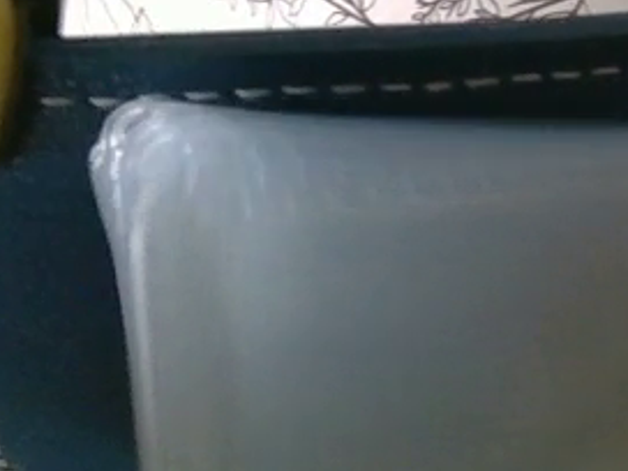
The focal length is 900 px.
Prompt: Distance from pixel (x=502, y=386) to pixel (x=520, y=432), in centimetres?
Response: about 0.4 centimeters

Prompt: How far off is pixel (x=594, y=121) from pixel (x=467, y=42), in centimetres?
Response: about 1.1 centimeters

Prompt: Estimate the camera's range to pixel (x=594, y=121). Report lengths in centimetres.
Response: about 6.0 centimeters

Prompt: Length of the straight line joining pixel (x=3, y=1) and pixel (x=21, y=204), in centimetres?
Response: about 1.7 centimeters

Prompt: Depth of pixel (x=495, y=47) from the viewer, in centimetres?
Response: about 5.8 centimeters

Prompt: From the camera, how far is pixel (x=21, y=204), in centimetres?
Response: about 6.8 centimeters

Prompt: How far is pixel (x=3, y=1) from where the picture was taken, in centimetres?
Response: about 5.6 centimeters

